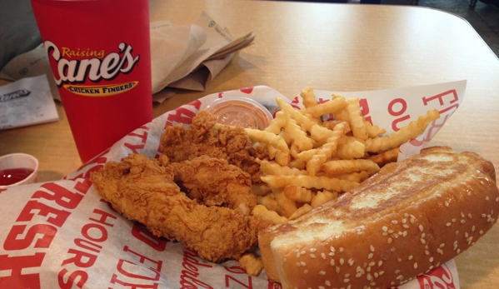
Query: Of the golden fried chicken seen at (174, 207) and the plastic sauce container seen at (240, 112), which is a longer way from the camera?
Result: The plastic sauce container
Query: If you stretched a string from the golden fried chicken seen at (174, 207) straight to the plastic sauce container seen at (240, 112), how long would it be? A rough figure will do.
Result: Approximately 158 mm
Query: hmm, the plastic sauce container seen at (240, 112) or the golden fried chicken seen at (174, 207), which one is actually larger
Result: The golden fried chicken
